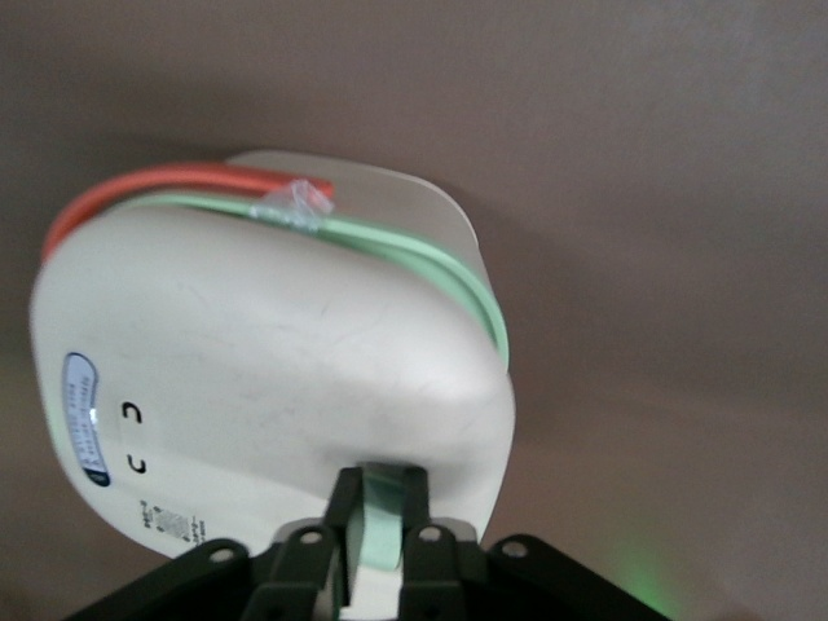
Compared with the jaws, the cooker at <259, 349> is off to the left.
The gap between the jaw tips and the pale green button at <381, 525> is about 14 millimeters.
